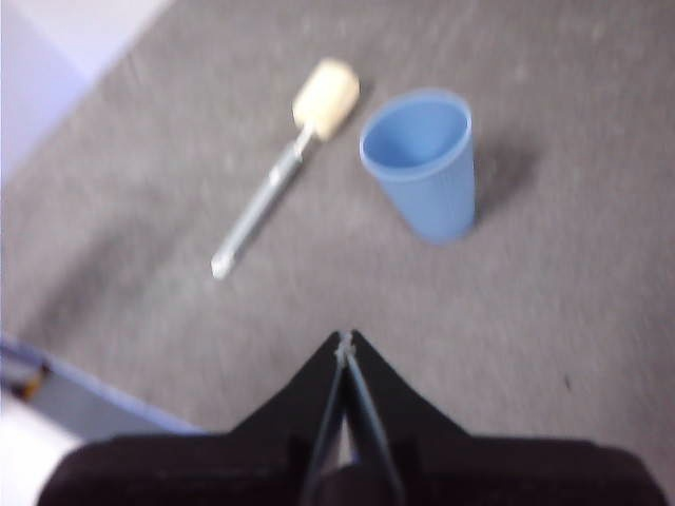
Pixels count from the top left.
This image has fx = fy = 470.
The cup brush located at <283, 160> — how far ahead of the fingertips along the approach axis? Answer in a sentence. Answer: It's 40.4 cm.
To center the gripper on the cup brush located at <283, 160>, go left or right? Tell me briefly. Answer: Left, as far as I can tell.
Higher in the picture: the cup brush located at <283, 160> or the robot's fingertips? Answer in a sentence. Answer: In the picture, the cup brush located at <283, 160> appears higher than the robot's fingertips.
